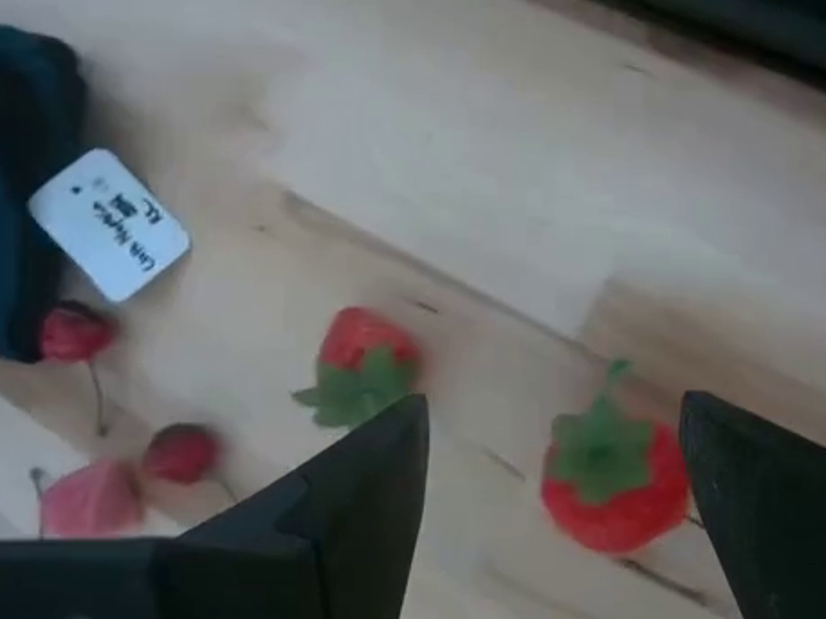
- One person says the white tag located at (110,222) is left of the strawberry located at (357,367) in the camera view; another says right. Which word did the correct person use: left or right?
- Left
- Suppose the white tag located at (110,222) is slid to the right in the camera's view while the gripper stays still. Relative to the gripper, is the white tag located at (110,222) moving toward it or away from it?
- Toward it
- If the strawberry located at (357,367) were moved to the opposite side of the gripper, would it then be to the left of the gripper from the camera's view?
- No
